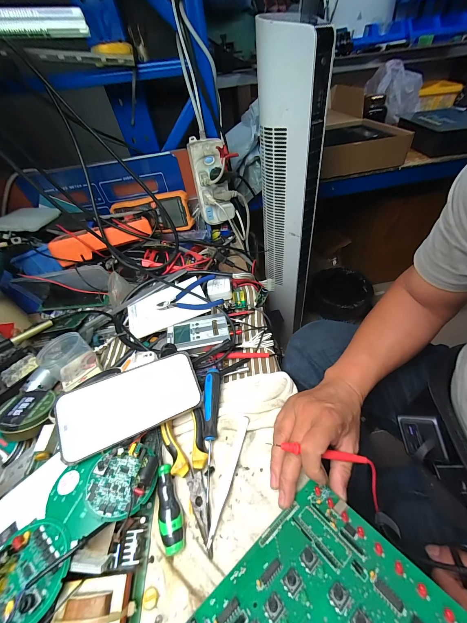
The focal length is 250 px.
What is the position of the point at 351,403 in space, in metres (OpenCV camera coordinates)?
(0.155, 0.116, 0.322)

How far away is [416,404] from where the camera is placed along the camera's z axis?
36.4 centimetres

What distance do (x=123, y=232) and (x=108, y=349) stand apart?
22.4cm

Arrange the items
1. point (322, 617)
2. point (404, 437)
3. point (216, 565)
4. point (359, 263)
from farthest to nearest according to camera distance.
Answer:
point (359, 263) → point (404, 437) → point (216, 565) → point (322, 617)

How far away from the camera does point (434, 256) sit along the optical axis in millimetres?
303

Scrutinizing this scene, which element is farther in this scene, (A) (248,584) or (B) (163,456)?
(B) (163,456)

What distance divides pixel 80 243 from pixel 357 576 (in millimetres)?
572

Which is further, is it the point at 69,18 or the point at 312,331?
the point at 312,331

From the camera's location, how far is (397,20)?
0.895 meters

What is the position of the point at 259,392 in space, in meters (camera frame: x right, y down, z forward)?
(0.039, 0.113, 0.364)

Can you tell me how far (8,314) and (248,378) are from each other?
0.439 m

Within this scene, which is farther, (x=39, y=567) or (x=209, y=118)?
(x=209, y=118)

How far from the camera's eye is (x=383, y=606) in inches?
7.75

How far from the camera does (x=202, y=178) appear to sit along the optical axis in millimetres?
529

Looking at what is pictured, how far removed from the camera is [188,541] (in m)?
0.284

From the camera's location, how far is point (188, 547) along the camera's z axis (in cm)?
28.2

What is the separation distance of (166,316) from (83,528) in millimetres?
274

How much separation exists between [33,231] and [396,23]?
1.517 meters

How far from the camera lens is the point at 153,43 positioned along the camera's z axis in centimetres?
43.9

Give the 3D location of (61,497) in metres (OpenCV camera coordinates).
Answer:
(-0.177, 0.192, 0.284)

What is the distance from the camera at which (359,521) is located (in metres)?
0.244

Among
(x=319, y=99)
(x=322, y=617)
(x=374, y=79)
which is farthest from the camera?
(x=374, y=79)

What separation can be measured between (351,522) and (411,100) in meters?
1.317
